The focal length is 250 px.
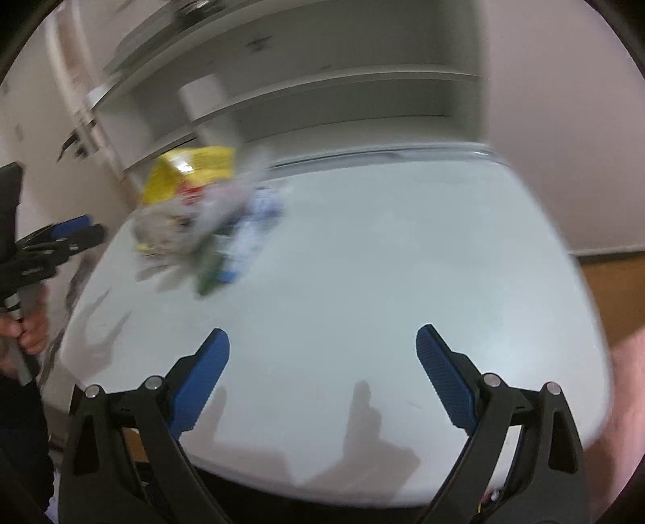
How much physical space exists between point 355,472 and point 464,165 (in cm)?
36.3

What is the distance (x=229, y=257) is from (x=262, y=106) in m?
0.405

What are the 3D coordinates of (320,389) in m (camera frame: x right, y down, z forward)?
(-0.003, 0.088, 0.157)

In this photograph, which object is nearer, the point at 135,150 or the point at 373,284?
the point at 373,284

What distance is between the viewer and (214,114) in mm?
342

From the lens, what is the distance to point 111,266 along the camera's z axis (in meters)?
0.334

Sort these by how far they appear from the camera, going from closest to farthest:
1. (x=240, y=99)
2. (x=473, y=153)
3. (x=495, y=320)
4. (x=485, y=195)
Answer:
(x=495, y=320) → (x=485, y=195) → (x=473, y=153) → (x=240, y=99)

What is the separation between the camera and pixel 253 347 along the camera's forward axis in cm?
18.9

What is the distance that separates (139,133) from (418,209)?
0.668m

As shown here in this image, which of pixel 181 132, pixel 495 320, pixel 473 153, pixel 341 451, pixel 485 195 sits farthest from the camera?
pixel 181 132

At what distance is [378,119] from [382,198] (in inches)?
11.25

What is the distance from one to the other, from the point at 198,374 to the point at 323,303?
0.440 ft

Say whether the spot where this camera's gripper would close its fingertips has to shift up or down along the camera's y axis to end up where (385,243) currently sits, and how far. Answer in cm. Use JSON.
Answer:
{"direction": "up", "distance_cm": 5.6}

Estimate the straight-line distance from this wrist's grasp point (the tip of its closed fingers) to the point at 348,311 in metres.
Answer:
0.066

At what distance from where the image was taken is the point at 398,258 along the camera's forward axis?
0.701ft

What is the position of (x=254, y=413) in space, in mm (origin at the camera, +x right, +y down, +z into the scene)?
(-51, 110, 153)

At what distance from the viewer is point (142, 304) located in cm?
25.1

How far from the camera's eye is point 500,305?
0.161 meters

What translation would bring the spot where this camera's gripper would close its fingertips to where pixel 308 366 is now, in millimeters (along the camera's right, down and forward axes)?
(-12, 38, 41)

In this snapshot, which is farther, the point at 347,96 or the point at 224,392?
the point at 347,96

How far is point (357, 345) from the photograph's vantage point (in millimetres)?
173

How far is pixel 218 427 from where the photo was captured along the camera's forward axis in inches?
5.84

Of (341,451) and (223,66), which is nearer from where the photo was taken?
(341,451)

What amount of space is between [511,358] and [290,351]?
6.73 inches

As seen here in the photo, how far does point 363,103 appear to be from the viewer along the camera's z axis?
43.1 cm

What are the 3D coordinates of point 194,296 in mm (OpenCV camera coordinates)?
(-139, 34, 239)

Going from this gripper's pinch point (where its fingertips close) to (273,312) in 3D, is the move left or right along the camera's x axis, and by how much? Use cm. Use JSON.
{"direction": "left", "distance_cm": 4.4}
